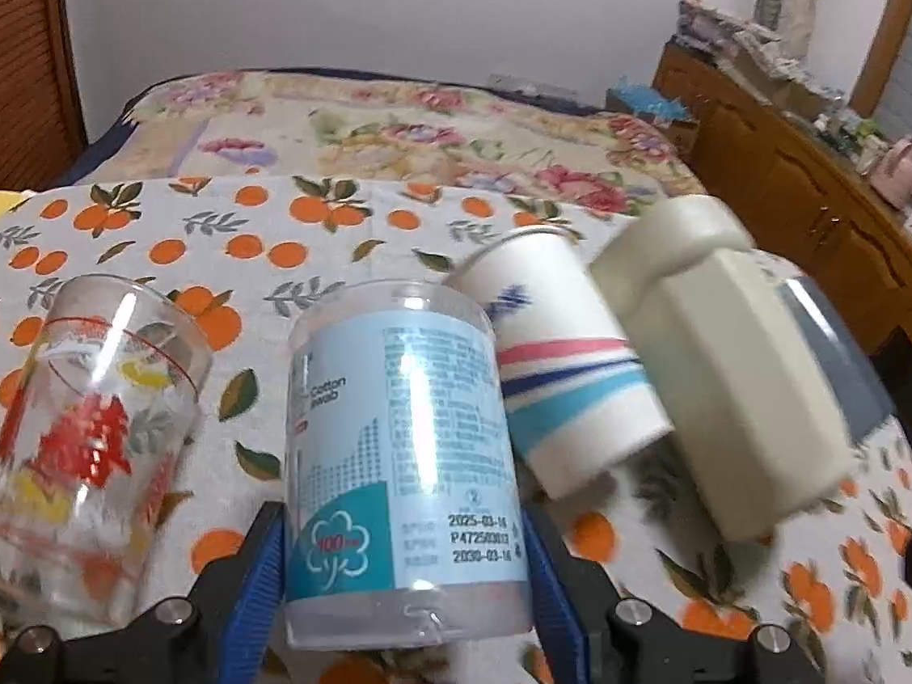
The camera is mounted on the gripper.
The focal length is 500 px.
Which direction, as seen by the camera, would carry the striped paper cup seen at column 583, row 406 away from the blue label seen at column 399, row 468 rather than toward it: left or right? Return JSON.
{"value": "right"}
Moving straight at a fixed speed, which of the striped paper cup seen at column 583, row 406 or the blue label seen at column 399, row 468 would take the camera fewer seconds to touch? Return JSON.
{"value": "the blue label"}
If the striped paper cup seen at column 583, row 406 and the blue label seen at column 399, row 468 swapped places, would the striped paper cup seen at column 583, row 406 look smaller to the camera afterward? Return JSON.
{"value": "no"}
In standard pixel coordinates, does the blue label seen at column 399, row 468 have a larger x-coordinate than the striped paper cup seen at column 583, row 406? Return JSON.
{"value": "no"}
